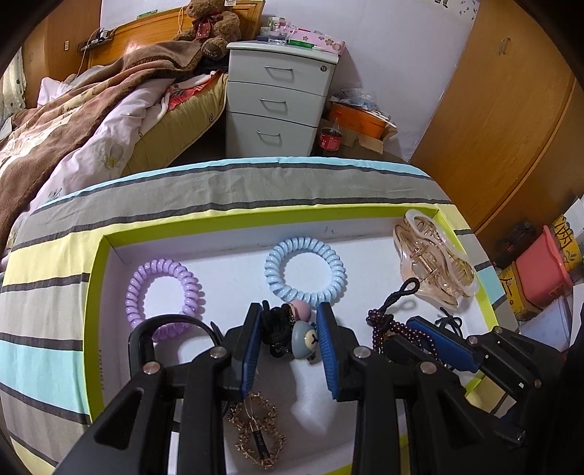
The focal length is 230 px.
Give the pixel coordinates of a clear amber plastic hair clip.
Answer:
[433,261]

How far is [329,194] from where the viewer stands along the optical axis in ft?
0.684

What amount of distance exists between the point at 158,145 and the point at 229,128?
1.346 feet

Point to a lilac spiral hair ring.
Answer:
[162,292]

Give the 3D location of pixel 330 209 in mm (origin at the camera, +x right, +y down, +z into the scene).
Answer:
(29, -29, 151)

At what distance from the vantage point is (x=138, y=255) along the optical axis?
12.6 cm

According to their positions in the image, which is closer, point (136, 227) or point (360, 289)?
point (136, 227)

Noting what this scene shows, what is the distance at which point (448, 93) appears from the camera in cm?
73.5

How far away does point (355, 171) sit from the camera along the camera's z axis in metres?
0.238

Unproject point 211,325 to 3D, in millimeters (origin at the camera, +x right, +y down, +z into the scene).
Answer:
(-43, 41, 115)

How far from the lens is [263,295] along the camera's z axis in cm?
13.9

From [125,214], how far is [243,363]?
0.164 meters

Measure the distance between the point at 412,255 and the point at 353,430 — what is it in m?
0.133

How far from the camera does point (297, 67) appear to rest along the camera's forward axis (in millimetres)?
594

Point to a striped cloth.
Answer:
(47, 351)

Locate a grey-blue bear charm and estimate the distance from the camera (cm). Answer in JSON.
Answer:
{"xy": [292, 334], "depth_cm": 11.1}

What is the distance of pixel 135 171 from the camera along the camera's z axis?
0.456 metres

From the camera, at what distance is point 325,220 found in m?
0.157

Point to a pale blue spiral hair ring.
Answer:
[305,270]

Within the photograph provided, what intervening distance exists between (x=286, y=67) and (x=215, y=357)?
0.867 metres

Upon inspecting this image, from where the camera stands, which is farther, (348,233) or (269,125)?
(269,125)

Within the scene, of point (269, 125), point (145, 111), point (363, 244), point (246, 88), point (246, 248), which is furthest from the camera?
point (269, 125)

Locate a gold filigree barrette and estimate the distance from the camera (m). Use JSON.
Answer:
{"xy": [257, 435], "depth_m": 0.084}
